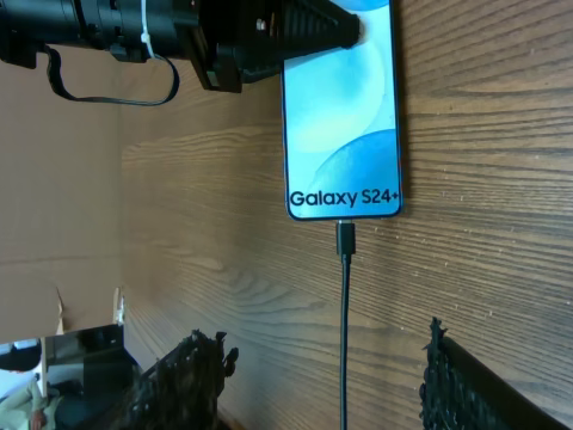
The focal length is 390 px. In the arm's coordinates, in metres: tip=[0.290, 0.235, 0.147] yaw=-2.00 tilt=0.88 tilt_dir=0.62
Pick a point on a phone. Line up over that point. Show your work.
Phone: at (342, 108)
Spot straight below the gripper: (546, 273)
Offset right in the picture: about -0.107 m
Offset up in the picture: about 0.097 m
Picture right, in the arm's axes = (cos(yaw), sin(yaw)) = (cos(-2.00), sin(-2.00)) = (-0.416, -0.909)
Picture up, in the arm's axes = (-sin(yaw), cos(yaw)) = (0.909, -0.416)
Move = offset right * picture right + offset up * picture up = -0.107 * (-0.416, -0.909) + 0.097 * (0.909, -0.416) = (0.133, 0.057) m
New position = tip + move = (0.290, 0.235) + (0.133, 0.057) = (0.423, 0.292) m
Distance to move = sqrt(0.133^2 + 0.057^2) = 0.145 m
Already lined up (within 0.02 m)? 0.145 >= 0.02, so no
